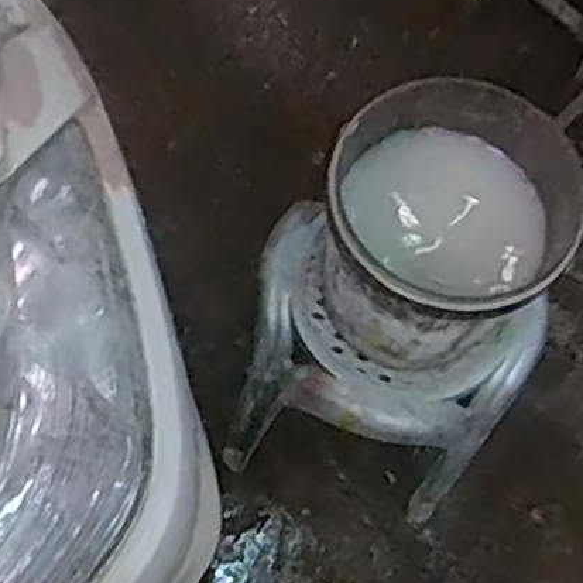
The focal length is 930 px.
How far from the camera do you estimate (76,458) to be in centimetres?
56.5

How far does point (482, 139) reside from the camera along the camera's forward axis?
0.942 meters

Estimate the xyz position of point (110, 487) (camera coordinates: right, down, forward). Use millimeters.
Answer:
(-120, 130, 607)

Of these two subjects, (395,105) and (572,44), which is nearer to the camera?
(395,105)

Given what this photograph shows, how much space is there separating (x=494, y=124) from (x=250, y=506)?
2.511ft

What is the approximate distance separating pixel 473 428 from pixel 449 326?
28.2 cm

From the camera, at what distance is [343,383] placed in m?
1.038

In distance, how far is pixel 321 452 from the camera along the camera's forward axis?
4.892 ft

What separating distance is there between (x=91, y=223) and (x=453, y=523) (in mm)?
882

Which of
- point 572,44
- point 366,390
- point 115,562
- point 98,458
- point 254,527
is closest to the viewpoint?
point 98,458

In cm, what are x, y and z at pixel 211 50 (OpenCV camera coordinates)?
(-15.9, -47.0, 186.1)

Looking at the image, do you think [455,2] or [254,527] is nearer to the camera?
[254,527]

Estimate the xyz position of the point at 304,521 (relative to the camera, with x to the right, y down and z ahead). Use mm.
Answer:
(20, 357, 1431)

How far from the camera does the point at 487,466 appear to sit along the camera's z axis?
1589 millimetres

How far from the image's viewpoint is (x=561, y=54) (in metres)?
1.695

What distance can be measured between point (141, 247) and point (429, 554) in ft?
2.728

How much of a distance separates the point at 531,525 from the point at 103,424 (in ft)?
3.634

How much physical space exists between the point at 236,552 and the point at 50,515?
92.6 cm

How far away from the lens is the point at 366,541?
145.3 cm

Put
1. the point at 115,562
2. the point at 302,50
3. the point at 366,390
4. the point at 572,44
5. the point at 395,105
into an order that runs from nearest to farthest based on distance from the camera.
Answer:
the point at 115,562 < the point at 395,105 < the point at 366,390 < the point at 572,44 < the point at 302,50

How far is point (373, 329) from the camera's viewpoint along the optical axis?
954 millimetres

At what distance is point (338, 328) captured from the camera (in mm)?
1056

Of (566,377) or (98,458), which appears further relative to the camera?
(566,377)
